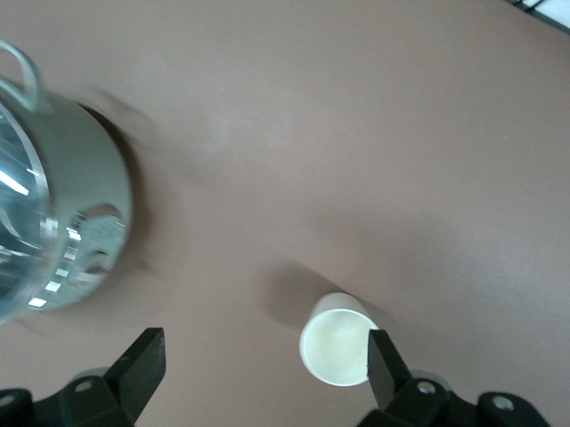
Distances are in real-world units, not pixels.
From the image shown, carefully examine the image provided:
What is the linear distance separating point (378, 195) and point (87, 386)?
13.09 inches

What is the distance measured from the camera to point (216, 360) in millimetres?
428

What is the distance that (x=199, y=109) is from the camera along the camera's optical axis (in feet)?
1.29

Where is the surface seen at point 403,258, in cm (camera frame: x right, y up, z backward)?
(13.0, -4.7, -39.0)

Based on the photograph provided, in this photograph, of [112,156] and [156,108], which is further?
[156,108]

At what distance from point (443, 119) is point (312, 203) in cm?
16.7

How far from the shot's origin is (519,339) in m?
0.39

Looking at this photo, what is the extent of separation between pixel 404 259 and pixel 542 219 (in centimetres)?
15.2

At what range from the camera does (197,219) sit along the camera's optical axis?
1.346 ft

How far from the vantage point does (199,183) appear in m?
0.41

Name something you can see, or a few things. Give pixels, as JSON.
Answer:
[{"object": "cup", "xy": [337, 349]}, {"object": "glass-lidded metal pot", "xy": [54, 231]}]

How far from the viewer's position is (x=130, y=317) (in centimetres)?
43.4

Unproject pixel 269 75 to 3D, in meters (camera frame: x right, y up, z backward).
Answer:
(-0.020, 0.158, -0.382)

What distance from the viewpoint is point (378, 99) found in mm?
373

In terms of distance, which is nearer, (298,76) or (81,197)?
(81,197)

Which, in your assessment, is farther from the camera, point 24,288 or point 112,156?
point 112,156

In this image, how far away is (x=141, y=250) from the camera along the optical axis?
42.3cm

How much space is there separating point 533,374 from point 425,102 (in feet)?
1.08
